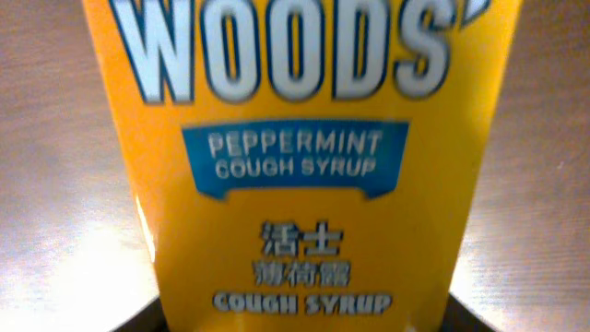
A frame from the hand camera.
What's the range from the camera to point (463, 187) in millimetres? -> 48 mm
Is point (28, 188) or point (296, 110) the nearer one? -> point (296, 110)
If I'm looking through this camera, how far away is point (559, 264) in millimetres? -> 191 mm
Distance from camera: which is greater, point (280, 191) or point (492, 253)? -> point (492, 253)
What's the z-distance of point (44, 20) from the camera in millimetres? -> 159 mm
Length of the straight line joining point (296, 110) and point (280, 191) in millimetres? -> 13 mm
